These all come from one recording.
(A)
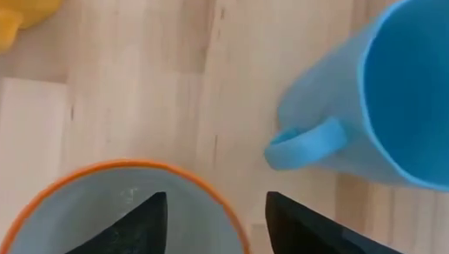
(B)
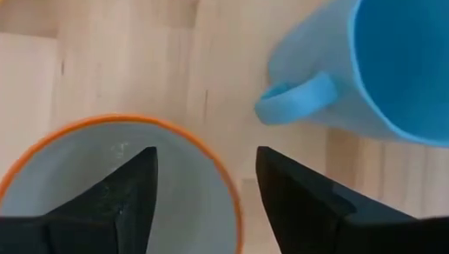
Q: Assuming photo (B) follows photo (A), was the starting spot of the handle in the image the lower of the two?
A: Yes.
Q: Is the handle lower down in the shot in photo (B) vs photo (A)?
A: No.
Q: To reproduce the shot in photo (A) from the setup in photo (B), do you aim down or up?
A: Up.
